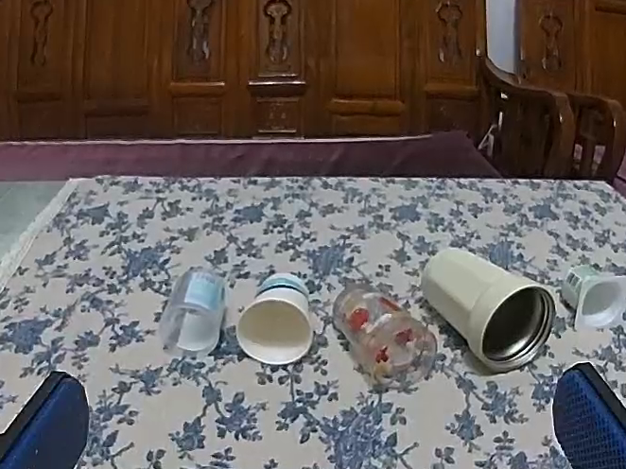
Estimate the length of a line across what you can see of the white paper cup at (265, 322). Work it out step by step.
True size: about 7.1 cm
Opposite edges: (236, 328), (310, 313)
Apparent size = sqrt((310 - 236)^2 + (328 - 313)^2) = 76 px
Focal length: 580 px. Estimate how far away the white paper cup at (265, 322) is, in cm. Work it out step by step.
Depth = focal length * true size / apparent size = 580 * 7.1 / 76 = 54.2 cm
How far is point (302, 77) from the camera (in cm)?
158.0
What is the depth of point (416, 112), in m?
1.606
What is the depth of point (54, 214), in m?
0.819
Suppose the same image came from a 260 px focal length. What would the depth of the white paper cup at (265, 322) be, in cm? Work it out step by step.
Depth = focal length * true size / apparent size = 260 * 7.1 / 76 = 24.3 cm
